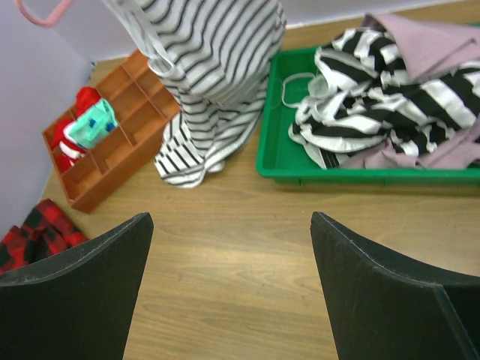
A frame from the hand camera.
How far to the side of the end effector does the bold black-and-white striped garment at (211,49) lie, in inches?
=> Left: 1.3 in.
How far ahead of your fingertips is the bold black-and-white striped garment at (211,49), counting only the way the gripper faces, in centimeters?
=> 29.9 cm.
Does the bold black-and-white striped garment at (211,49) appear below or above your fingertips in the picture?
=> Above.
